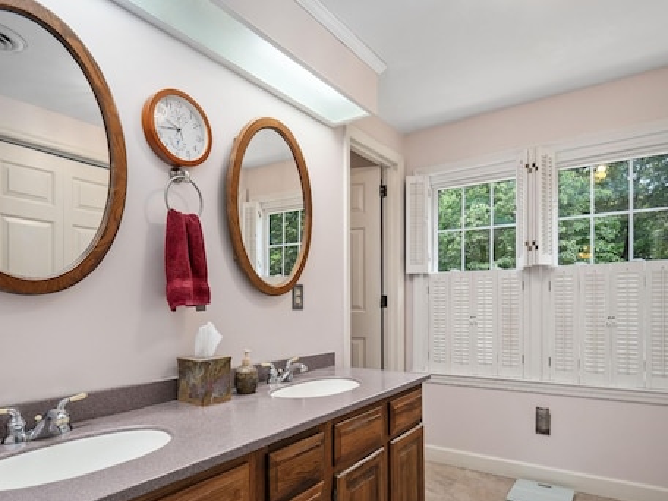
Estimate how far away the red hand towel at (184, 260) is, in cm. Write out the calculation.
Edge pixels: (178, 211), (189, 307)
Physical span ≈ 34.5 cm
Apparent span = √((189 − 178)² + (307 − 211)²) = 97 px
Focal length ≈ 440 px
Distance = focal length × physical span ÷ apparent span = 440 × 34.5 ÷ 97 = 156.5 cm
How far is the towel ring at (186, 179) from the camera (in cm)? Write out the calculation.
Edge pixels: (173, 168), (202, 214)
Physical span ≈ 20.4 cm
Apparent span = √((202 − 173)² + (214 − 168)²) = 54 px
Distance = focal length × physical span ÷ apparent span = 440 × 20.4 ÷ 54 = 166.2 cm
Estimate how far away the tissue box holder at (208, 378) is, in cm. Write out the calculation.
Edge pixels: (176, 381), (232, 381)
Physical span ≈ 20.0 cm
Apparent span = 232 − 176 = 56 px
Distance = focal length × physical span ÷ apparent span = 440 × 20.0 ÷ 56 = 157.1 cm
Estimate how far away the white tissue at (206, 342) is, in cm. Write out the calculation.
Edge pixels: (208, 321), (208, 358)
Physical span ≈ 13.4 cm
Apparent span = 358 − 321 = 37 px
Distance = focal length × physical span ÷ apparent span = 440 × 13.4 ÷ 37 = 159.4 cm
